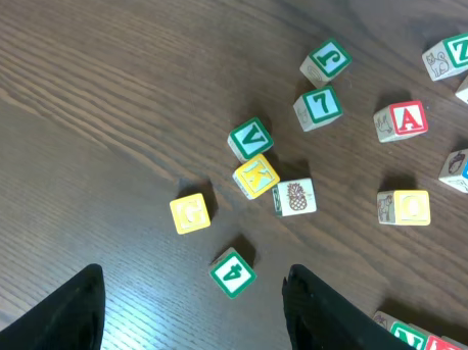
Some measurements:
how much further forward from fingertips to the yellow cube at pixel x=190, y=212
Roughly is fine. 174 millimetres
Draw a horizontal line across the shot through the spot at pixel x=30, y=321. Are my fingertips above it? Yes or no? yes
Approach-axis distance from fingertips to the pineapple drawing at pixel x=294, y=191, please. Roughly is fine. 181 millimetres
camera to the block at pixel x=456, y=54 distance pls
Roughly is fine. 301 millimetres
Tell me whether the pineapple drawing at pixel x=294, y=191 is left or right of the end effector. right
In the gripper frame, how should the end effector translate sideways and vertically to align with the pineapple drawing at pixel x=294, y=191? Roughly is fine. right by 91 millimetres, down by 75 millimetres
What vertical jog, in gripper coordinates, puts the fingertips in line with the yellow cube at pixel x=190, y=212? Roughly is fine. down by 93 millimetres
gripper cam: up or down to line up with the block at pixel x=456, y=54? up
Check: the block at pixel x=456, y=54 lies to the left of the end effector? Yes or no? no
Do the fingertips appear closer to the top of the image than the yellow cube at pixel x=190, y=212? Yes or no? no
